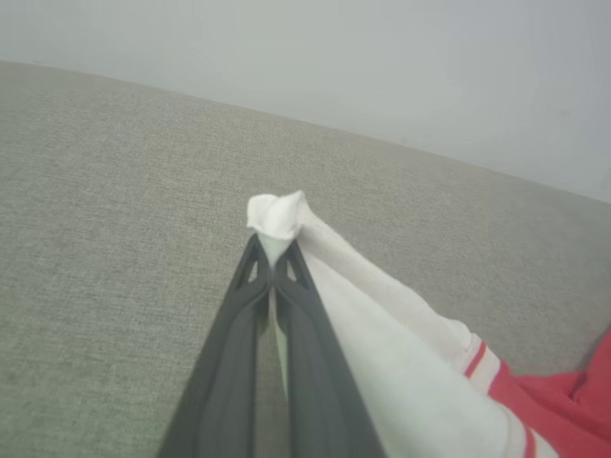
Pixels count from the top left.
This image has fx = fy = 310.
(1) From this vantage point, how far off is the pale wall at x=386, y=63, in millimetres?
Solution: Its depth is about 502 mm.
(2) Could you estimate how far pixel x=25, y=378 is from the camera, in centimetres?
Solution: Somewhere near 11.2 cm.
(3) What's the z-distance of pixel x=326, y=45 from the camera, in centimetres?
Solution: It's roughly 47.7 cm from the lens.
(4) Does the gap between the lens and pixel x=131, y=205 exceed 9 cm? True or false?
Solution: true
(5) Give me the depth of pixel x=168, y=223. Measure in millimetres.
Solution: It's about 184 mm away.
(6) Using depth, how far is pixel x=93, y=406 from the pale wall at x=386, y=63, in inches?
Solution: About 21.9 in, straight-line.
